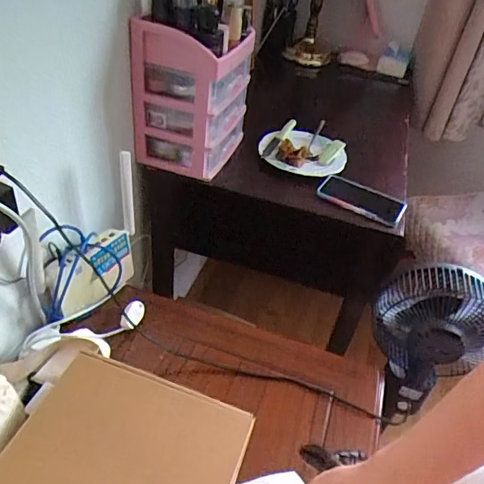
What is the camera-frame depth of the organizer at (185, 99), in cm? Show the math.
Edge pixels: (192, 36), (192, 178)
Actual size parallel to the image plane ≈ 27.7 cm
Size in pixels = 178 − 36 = 142 px
Focal length ≈ 450 px
Distance from the camera = focal length × actual size / size in pixels = 450 × 27.7 / 142 = 87.8 cm
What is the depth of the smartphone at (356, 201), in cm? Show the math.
Edge pixels: (320, 183), (402, 217)
Actual size parallel to the image plane ≈ 17.5 cm
Size in pixels = √((402 − 320)² + (217 − 183)²) = 89 px
Distance from the camera = focal length × actual size / size in pixels = 450 × 17.5 / 89 = 88.5 cm
